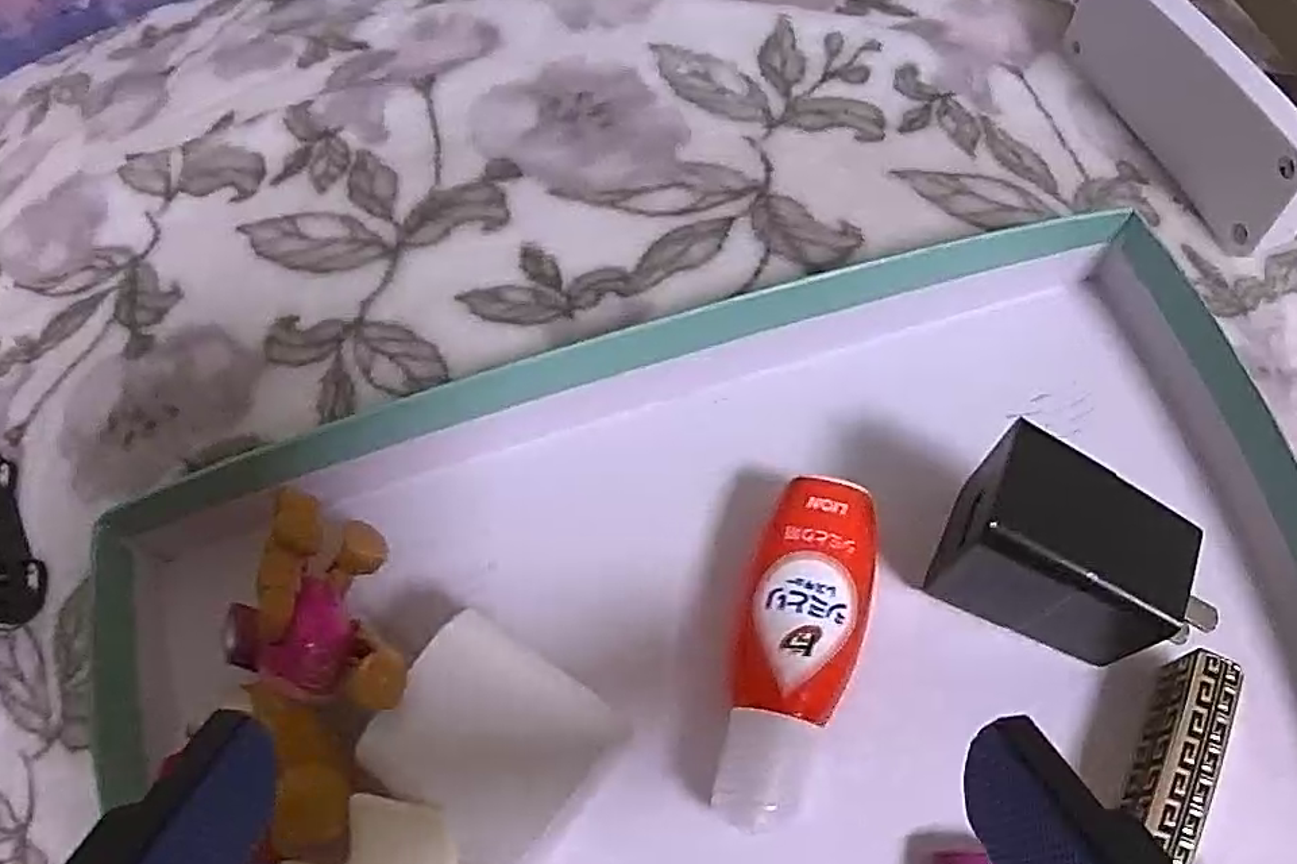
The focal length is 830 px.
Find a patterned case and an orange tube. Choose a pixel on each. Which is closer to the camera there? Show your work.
Patterned case: at (1193, 753), depth ~ 14.1 cm
Orange tube: at (809, 605), depth ~ 16.6 cm
Compare the depths: 14.1 < 16.6
Closer: patterned case
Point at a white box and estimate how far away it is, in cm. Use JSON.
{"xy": [1207, 119], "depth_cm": 20.9}
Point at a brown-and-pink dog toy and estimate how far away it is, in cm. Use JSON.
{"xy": [316, 686], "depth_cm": 15.7}
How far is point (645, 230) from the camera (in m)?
0.239
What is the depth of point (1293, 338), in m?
0.206
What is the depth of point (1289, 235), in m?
0.208
